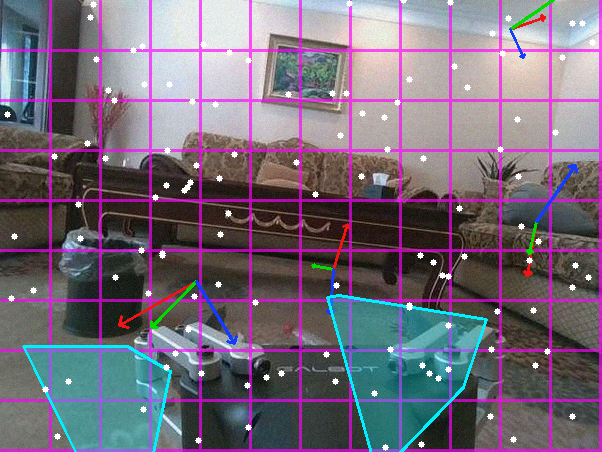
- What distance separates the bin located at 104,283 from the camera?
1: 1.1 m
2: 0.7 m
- 1
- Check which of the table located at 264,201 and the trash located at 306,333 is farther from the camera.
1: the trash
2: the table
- 2
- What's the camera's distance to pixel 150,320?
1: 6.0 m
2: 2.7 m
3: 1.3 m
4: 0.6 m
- 3
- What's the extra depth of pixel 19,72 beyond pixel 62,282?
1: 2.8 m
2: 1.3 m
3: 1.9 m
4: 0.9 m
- 3
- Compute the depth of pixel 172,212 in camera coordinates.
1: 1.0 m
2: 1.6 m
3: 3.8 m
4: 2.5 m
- 2
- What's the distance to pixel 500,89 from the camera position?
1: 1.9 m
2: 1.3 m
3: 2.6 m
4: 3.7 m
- 4
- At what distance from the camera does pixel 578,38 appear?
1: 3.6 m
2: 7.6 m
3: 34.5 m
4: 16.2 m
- 1
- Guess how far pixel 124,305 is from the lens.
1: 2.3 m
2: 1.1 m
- 2
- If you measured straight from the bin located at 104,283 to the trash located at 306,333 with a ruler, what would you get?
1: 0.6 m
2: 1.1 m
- 1
